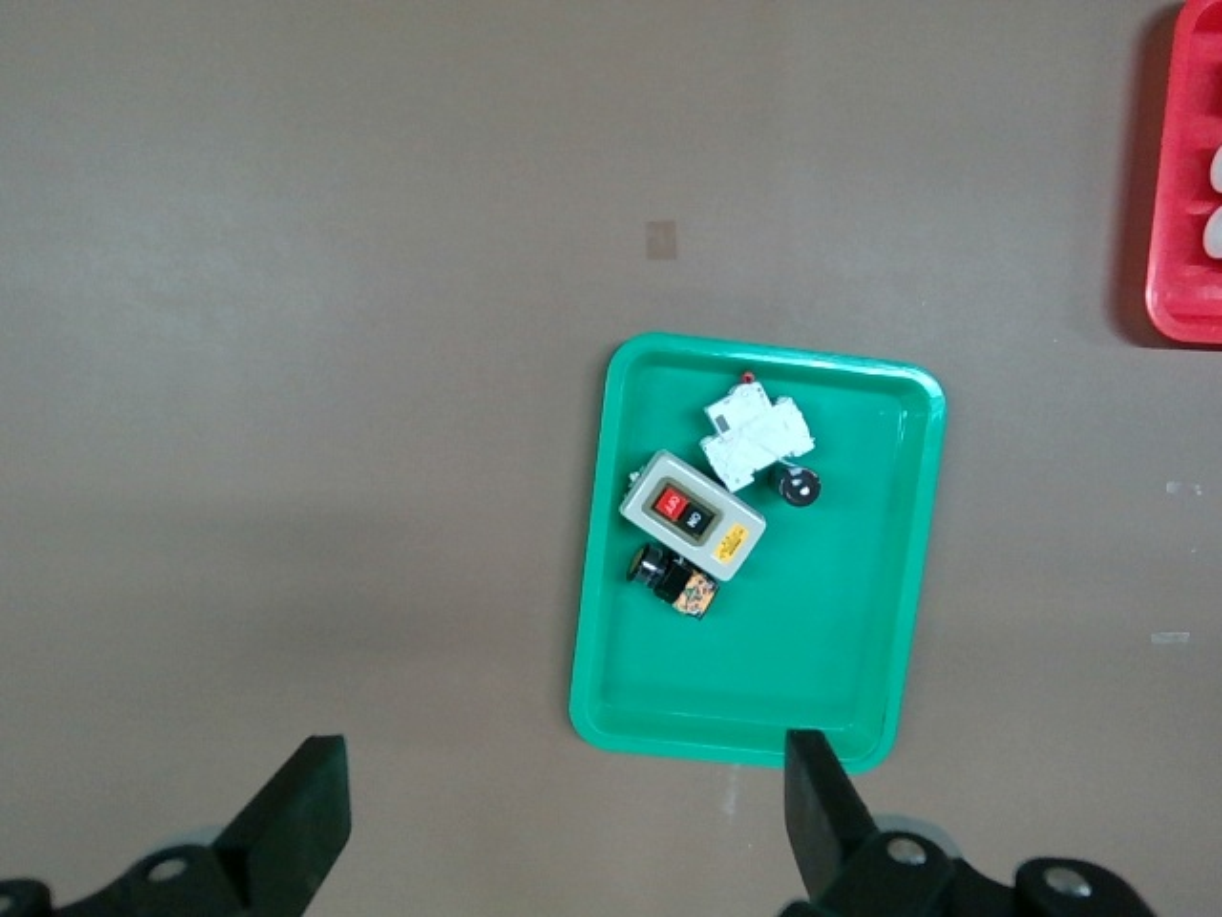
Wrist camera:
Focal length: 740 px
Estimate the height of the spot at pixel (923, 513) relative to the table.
approximately 2.6 cm
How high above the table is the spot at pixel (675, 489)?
approximately 5.2 cm
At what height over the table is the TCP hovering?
approximately 43.2 cm
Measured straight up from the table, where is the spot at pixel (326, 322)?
approximately 0.0 cm
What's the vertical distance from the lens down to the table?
approximately 58.9 cm
